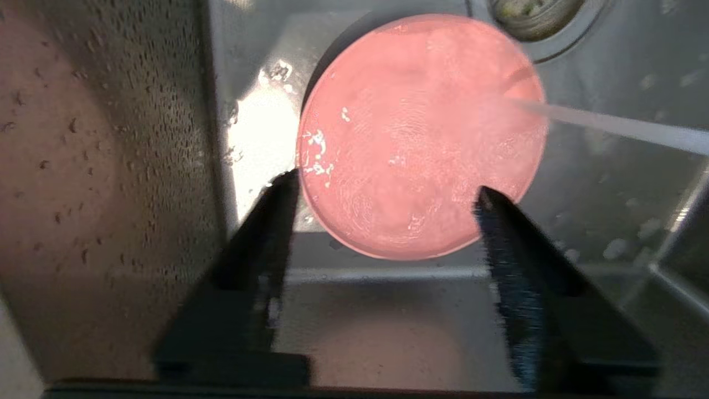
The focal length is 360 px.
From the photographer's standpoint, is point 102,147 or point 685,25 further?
point 685,25

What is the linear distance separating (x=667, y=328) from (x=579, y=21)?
296 mm

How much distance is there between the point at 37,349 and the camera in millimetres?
100

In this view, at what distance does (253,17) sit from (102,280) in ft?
0.62

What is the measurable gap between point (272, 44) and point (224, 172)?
0.10 meters

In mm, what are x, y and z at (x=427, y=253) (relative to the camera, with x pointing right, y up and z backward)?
(62, -45, -321)

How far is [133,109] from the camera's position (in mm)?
152

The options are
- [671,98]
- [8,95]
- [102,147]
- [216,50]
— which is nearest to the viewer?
[8,95]

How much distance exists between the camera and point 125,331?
14.7cm

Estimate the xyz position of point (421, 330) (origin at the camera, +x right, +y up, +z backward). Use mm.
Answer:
(55, -111, -315)

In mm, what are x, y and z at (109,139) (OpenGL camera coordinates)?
(-94, 24, -134)

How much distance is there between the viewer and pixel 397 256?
318 millimetres

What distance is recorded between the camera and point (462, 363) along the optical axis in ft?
0.96

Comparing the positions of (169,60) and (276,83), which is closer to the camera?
(169,60)

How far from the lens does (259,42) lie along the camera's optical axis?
24.7 centimetres

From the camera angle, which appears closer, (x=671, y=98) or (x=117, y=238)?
(x=117, y=238)

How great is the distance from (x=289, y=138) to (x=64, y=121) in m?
0.18

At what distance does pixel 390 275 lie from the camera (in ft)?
1.16

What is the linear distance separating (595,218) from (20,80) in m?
0.43

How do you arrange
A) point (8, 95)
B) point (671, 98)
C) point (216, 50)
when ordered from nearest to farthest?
point (8, 95) < point (216, 50) < point (671, 98)

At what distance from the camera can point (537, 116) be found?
0.881 feet

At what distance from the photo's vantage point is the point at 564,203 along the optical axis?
35.1 centimetres

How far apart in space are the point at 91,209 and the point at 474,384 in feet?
0.92
